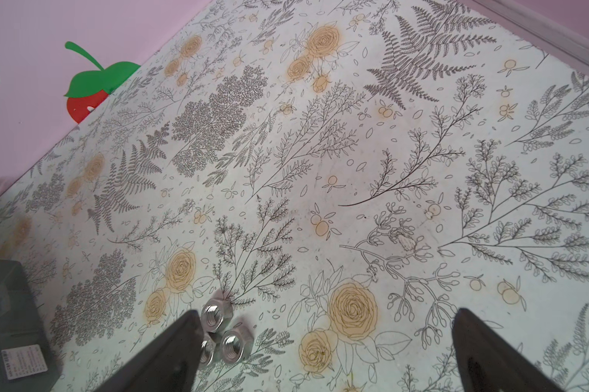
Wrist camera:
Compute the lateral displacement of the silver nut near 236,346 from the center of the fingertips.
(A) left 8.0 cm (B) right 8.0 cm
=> A
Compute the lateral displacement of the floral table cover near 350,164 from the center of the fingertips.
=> right 2.0 cm
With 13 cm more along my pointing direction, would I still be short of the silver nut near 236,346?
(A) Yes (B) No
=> B
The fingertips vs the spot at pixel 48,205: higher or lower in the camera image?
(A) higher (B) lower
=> B
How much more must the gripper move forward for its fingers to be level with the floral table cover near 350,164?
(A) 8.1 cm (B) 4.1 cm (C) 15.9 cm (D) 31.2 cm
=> C
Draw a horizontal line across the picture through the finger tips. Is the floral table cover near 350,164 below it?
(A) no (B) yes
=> A
